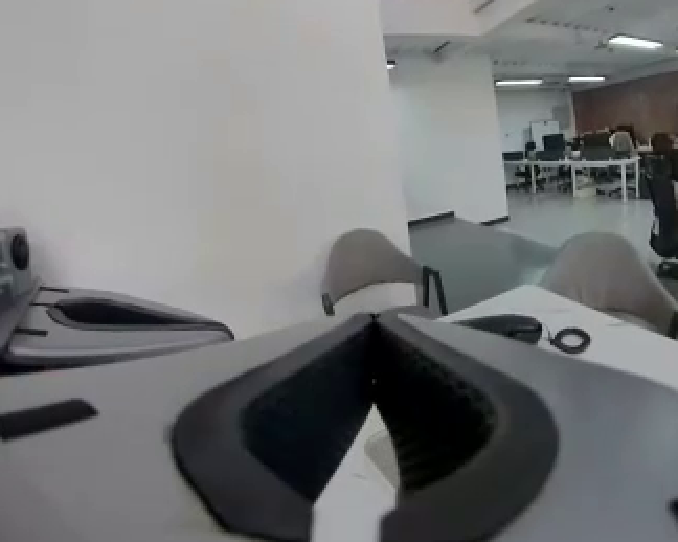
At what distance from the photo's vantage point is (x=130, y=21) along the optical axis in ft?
3.136

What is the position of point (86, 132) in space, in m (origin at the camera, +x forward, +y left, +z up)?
(1.074, 1.086, 0.492)

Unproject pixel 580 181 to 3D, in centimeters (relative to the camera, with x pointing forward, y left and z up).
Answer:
(434.1, -410.6, 127.2)

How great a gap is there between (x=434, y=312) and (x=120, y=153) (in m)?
1.515

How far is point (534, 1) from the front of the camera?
1707mm

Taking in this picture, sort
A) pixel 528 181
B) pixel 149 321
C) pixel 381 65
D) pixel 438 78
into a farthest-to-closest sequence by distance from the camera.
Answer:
pixel 528 181 → pixel 438 78 → pixel 381 65 → pixel 149 321

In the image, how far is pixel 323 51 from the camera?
1.204m

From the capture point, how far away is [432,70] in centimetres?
372.9

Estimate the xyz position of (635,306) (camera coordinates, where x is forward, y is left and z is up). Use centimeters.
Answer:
(80.0, -92.0, -18.6)

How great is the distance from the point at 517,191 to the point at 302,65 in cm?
520.4

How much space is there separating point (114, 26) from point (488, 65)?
484.0 centimetres

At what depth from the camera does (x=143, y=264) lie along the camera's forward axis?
1.344 m

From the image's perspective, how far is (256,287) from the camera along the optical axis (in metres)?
1.492

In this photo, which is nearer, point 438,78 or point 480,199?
point 438,78

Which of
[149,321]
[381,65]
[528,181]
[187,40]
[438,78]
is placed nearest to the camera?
[149,321]

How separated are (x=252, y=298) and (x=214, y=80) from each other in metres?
0.988

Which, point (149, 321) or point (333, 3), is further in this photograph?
point (333, 3)

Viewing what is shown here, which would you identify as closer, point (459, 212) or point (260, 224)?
point (260, 224)

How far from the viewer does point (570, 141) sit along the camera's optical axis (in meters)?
4.520

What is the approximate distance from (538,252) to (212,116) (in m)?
3.082

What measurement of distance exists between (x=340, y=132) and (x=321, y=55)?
38.1 cm

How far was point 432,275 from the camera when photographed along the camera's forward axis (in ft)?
4.443

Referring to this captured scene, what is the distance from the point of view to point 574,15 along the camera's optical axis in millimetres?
2226
